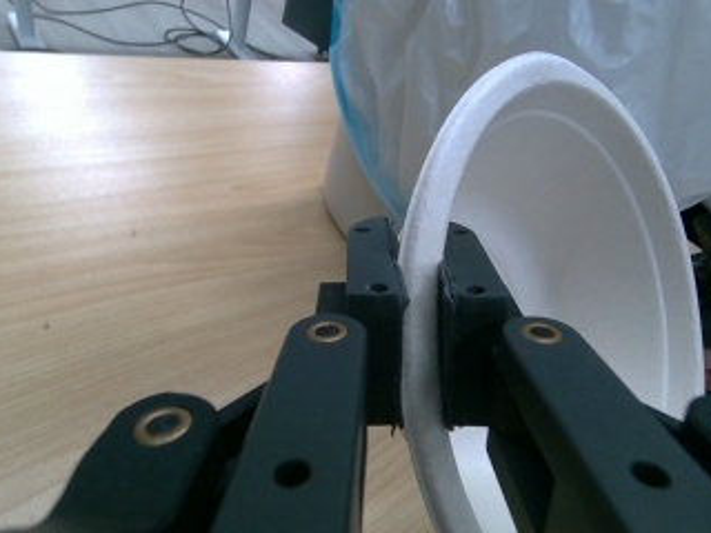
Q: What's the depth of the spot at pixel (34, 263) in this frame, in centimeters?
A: 26.3
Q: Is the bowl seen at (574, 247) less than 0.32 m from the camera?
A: yes
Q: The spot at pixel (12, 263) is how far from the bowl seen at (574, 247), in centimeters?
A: 27.7
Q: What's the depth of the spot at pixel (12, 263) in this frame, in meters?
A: 0.259
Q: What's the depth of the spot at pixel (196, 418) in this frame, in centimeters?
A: 6.2
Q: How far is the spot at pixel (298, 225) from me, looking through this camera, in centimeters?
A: 35.4
